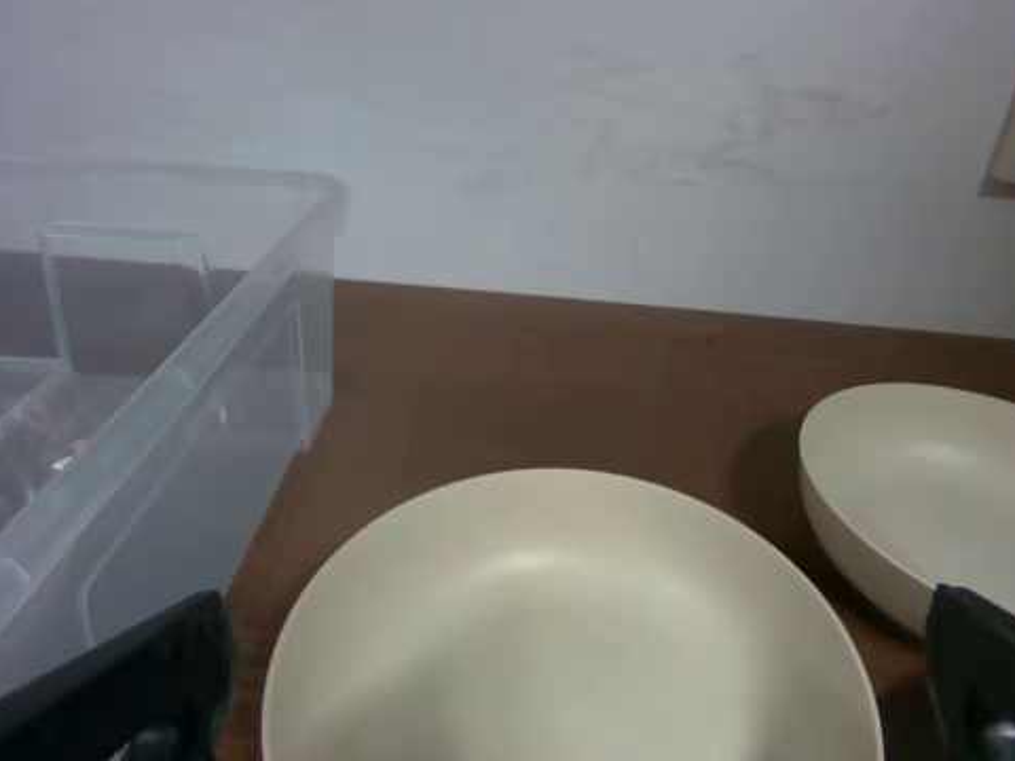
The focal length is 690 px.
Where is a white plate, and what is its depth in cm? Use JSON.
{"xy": [555, 616], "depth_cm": 31.0}
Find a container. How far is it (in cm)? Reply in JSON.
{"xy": [113, 286], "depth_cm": 43.0}
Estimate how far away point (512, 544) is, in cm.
31.9
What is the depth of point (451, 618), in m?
0.299
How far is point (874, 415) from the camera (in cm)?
42.5
